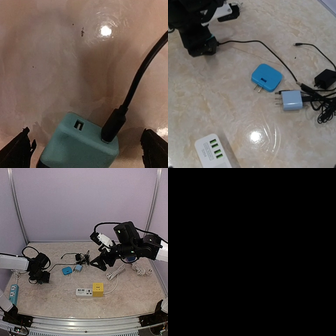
Input: lateral offset of the teal charger at (x=78, y=146) from the gripper fingers?
Output: left: 0.4 centimetres
